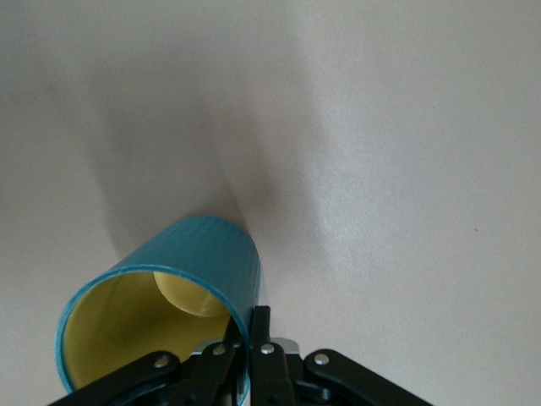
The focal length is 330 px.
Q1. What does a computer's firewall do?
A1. Blocks unwanted network traffic.

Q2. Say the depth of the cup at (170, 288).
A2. 220 mm, roughly.

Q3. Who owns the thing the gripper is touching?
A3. Can't tell from the photo.

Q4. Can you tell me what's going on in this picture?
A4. A black robot gripper has its fingers at the rim of a tipped-over cup, blue outside and yellow inside, on a plain pale surface.

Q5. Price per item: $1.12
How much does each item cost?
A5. Each item costs $1.12.

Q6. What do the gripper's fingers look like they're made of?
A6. They look like black plastic, with metal screws.

